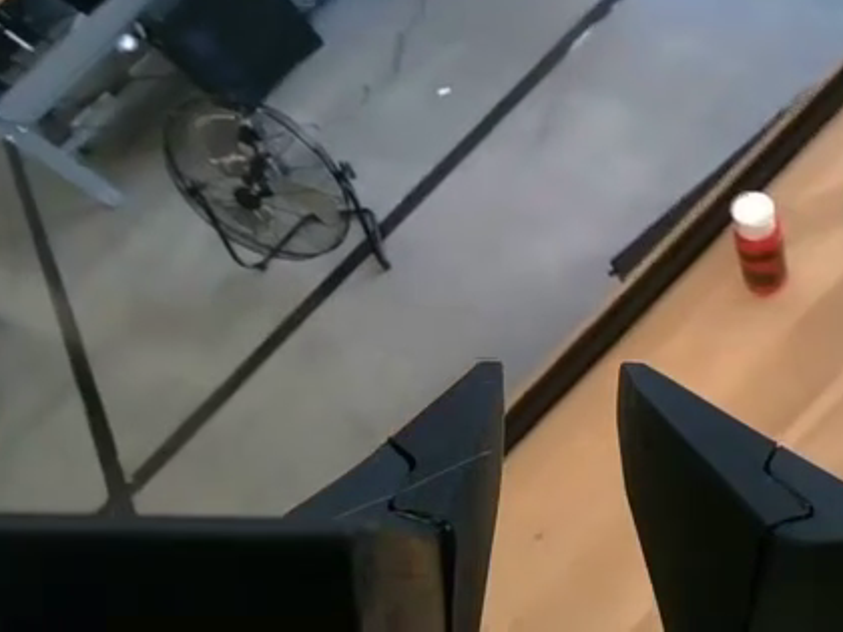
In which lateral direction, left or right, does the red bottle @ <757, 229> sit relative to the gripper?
Right.
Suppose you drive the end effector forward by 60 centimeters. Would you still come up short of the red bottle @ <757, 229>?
No.
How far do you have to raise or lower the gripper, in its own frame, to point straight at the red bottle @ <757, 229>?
6.7 centimeters down.
